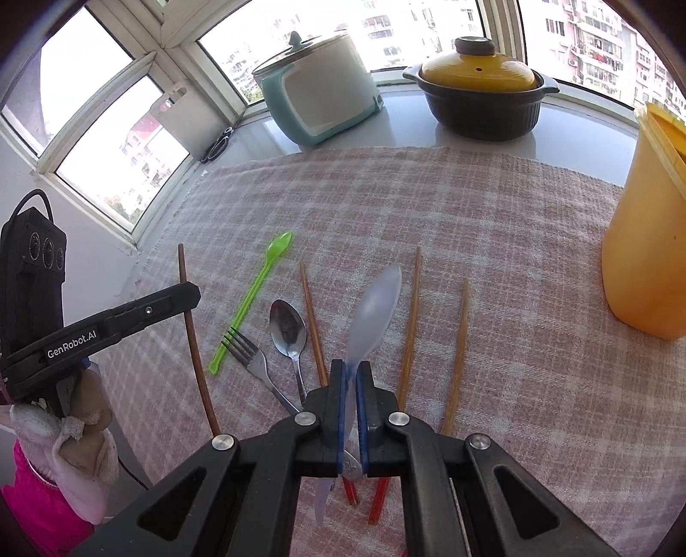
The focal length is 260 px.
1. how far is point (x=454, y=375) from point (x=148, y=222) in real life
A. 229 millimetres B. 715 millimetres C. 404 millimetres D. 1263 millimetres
B
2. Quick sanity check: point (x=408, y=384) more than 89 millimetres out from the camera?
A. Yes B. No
A
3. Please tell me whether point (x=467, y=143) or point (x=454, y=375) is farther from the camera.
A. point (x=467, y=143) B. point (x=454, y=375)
A
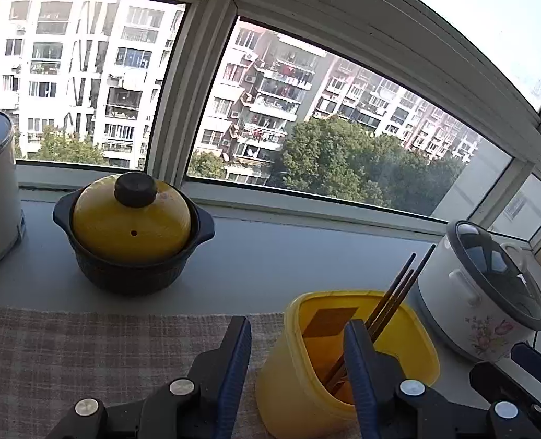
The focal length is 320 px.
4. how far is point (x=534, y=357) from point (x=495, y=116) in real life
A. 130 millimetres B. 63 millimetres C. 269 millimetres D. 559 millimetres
D
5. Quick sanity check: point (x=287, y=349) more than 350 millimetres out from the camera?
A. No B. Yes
A
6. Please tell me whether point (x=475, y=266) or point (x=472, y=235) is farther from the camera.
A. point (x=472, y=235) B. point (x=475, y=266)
A
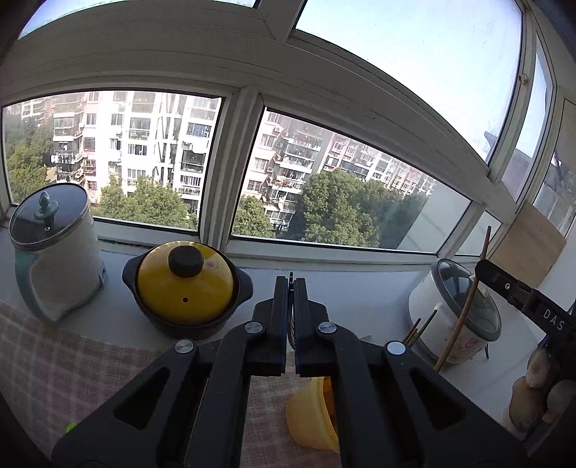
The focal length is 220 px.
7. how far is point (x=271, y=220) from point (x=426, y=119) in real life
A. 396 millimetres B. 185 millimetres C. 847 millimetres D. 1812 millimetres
A
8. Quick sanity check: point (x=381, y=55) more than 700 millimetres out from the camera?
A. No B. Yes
A
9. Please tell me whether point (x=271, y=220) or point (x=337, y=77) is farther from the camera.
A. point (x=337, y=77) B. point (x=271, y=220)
B
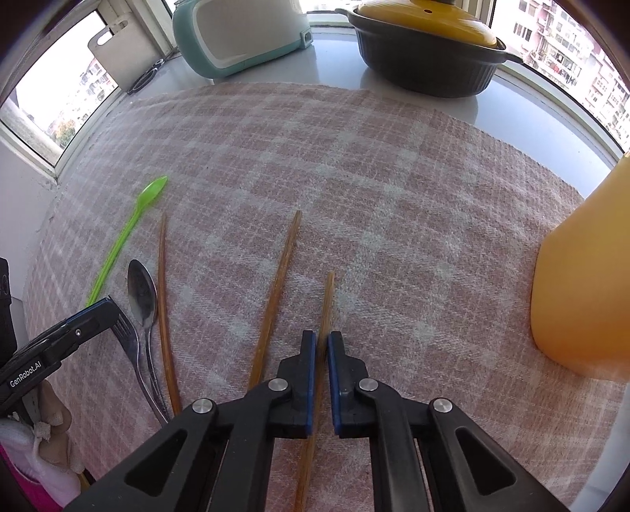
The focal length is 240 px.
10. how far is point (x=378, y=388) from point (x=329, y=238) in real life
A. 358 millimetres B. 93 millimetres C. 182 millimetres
B
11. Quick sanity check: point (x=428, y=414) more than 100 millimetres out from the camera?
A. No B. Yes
A
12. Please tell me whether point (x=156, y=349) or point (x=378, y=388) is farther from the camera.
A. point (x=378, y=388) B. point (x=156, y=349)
B
